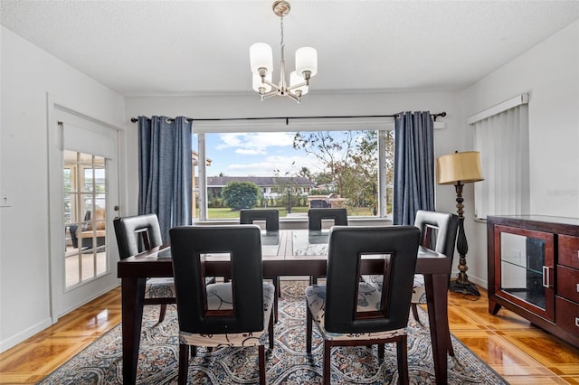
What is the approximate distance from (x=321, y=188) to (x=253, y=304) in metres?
2.44

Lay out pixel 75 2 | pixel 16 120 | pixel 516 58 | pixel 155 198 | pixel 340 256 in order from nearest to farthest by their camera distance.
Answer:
pixel 340 256 < pixel 75 2 < pixel 16 120 < pixel 516 58 < pixel 155 198

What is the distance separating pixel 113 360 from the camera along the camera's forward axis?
1.83m

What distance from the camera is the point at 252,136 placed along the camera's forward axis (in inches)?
145

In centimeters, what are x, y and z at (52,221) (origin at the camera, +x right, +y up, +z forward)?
(-204, -25, 241)

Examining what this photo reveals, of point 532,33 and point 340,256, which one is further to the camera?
point 532,33

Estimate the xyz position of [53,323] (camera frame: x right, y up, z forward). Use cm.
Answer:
(-200, -111, 238)

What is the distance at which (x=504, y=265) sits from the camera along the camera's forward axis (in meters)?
2.34

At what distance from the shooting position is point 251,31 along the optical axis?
2.13 meters

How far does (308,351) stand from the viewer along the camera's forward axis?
186 centimetres

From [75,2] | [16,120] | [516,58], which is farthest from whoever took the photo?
[516,58]

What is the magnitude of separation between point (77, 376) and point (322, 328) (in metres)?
1.50

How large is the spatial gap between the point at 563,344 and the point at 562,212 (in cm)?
97

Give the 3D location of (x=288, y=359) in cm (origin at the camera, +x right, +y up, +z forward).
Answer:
(-1, -107, 181)

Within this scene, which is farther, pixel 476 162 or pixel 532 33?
pixel 476 162

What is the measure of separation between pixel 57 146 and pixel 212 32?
181 cm

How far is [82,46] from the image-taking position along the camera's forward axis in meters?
2.32

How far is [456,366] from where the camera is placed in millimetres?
1730

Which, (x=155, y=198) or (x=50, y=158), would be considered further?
(x=155, y=198)

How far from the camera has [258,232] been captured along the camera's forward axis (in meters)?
1.28

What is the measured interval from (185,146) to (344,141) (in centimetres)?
197

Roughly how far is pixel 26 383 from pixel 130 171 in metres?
2.36

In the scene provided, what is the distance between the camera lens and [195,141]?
12.1 ft
